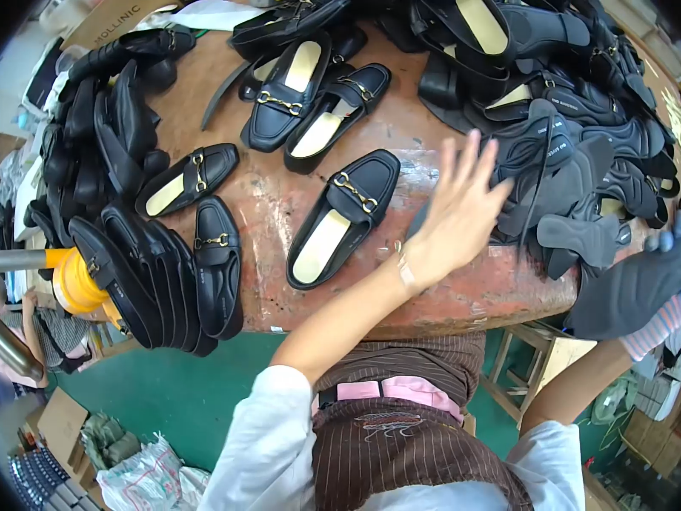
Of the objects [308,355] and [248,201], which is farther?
[248,201]

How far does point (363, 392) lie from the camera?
1.263 ft

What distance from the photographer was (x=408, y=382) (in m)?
0.381

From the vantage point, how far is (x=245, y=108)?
0.423 metres

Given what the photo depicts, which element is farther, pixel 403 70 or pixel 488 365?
pixel 488 365

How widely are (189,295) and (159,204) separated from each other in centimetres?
20.9

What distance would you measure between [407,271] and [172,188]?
46.5 centimetres

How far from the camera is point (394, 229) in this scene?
1.319 ft

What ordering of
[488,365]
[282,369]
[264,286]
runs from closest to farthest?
[282,369] → [264,286] → [488,365]

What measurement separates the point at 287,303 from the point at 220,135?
13.57 inches

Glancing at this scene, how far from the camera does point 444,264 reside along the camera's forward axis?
248mm

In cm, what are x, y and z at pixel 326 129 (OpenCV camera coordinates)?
(-2.2, -20.1, 38.7)

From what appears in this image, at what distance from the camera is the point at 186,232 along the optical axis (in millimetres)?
441

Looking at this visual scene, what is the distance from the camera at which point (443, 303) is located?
391mm

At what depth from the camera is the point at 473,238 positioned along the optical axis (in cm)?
24.3

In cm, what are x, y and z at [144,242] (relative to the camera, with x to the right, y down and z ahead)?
(-28.5, -2.1, 30.4)

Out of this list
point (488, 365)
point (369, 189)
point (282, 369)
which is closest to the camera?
point (282, 369)

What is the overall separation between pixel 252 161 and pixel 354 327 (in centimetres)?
32.7

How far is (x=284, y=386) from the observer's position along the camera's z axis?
0.247 meters

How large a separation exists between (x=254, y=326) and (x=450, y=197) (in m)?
0.366

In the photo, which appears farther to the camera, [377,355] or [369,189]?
[377,355]

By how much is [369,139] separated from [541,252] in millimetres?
354

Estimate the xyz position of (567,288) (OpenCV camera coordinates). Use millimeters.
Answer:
(429, 58, 355)
